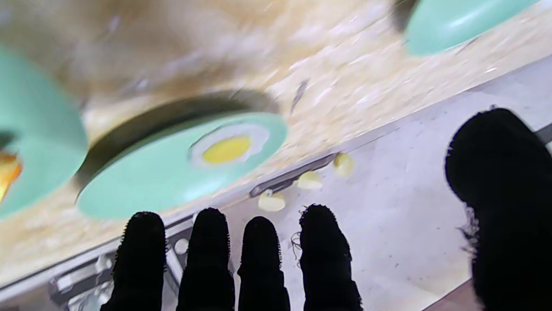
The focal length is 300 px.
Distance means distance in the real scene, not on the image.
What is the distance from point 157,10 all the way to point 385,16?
0.500ft

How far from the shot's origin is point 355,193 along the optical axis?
55.3cm

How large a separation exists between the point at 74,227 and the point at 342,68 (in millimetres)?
306

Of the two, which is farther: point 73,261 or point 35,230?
point 73,261

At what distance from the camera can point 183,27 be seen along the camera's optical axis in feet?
0.450

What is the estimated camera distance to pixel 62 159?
0.146 meters

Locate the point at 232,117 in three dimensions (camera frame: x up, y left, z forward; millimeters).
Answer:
(26, 30, 211)

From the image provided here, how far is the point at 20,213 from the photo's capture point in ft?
0.722

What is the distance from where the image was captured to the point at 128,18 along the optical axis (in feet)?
0.393

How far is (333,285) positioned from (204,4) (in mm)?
124

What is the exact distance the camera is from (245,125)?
24.0 cm

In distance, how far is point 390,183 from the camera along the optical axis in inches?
22.53

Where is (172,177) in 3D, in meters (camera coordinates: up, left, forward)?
(-0.020, 0.094, 0.272)

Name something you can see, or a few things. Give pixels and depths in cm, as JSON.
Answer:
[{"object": "fried egg", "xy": [228, 148], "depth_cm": 26.7}, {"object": "empty mint-green plate", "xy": [467, 5], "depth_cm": 22.2}]

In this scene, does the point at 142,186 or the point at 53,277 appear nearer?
the point at 142,186

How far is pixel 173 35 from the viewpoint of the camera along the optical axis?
0.138 m

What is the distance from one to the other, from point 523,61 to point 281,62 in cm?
68.4

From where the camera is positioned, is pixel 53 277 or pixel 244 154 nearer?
pixel 244 154
